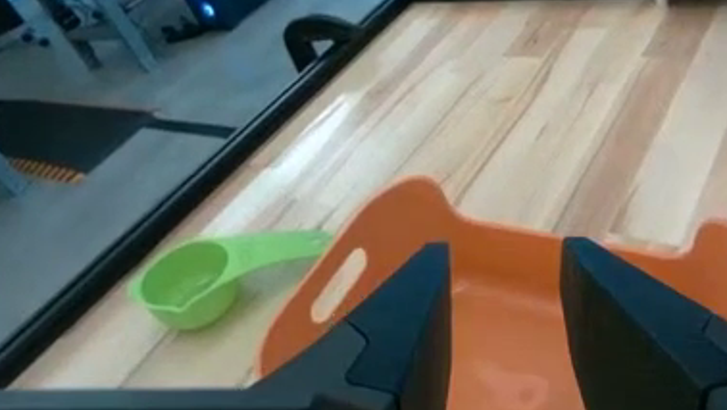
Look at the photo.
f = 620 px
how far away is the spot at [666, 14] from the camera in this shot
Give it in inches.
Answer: about 21.3 inches
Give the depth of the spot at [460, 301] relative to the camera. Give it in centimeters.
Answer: about 37.7 centimeters
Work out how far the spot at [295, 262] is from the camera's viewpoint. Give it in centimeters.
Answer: about 46.2 centimeters
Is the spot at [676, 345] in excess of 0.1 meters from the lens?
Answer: no
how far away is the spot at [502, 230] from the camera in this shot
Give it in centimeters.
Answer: about 34.3 centimeters
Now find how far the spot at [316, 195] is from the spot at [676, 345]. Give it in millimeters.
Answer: about 471 millimeters
